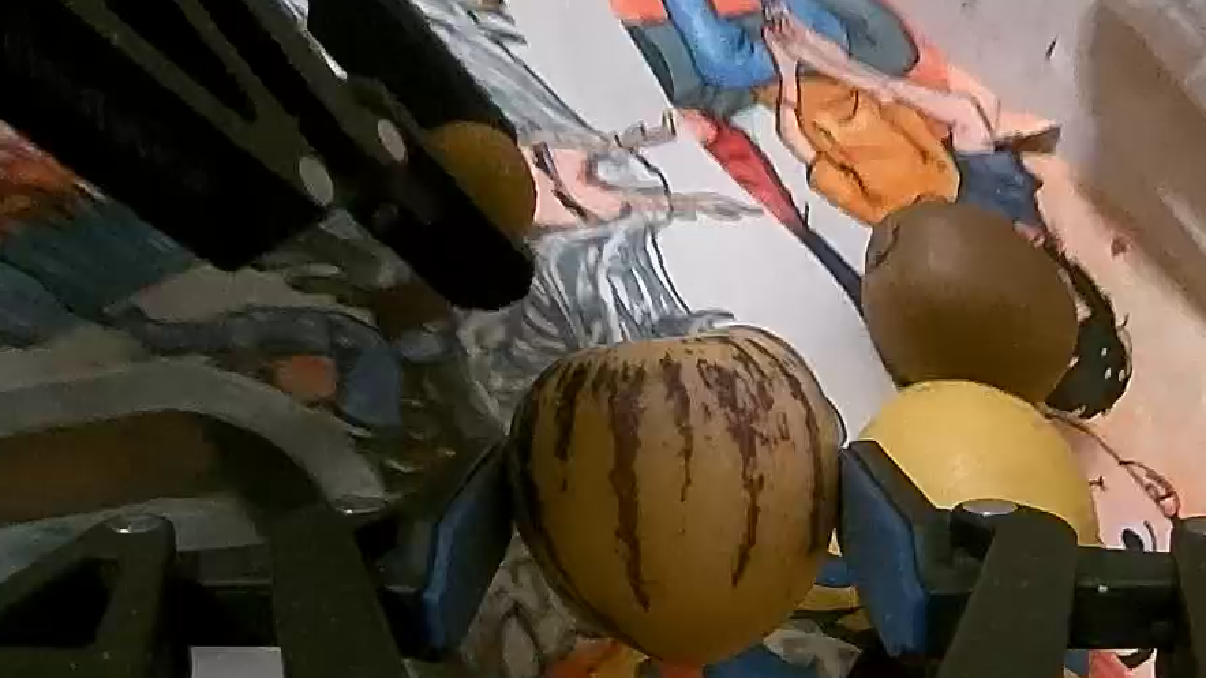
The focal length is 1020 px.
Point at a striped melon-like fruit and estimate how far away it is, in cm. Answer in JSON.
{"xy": [674, 469], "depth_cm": 12.1}
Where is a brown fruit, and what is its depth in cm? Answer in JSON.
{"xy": [962, 298], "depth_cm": 25.3}
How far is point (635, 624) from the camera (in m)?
0.123
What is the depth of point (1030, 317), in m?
0.252
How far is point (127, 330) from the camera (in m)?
0.181
